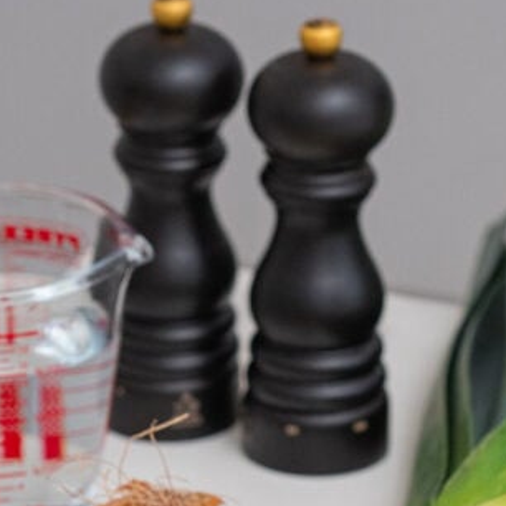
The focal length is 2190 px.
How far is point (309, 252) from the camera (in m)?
1.243
